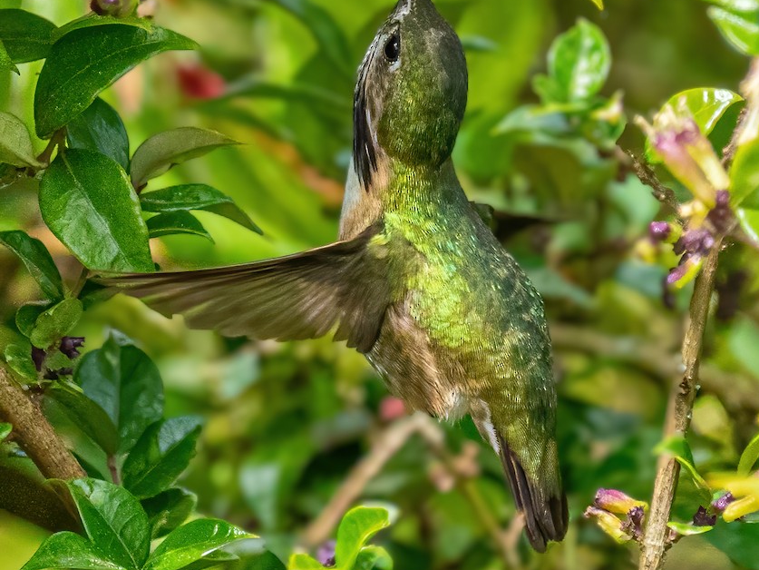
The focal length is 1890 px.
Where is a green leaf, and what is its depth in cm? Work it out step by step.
Position in the image: (92, 66)
Edge pixels: (35, 103), (167, 28)
Span in pixels = √((167 − 35)² + (103 − 28)²) = 152 px
Real span ≈ 1.9 cm
Depth = focal length × real span ÷ span in pixels = 1890 × 1.9 ÷ 152 = 23.6 cm
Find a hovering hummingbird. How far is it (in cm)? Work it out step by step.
Position in the image: (410, 270)
Edge pixels: (362, 61), (536, 549)
Span in pixels = √((536 − 362)² + (549 − 61)²) = 518 px
Real span ≈ 8.0 cm
Depth = focal length × real span ÷ span in pixels = 1890 × 8.0 ÷ 518 = 29.2 cm
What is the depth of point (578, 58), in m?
0.299
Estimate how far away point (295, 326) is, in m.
0.274
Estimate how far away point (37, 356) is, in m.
0.241
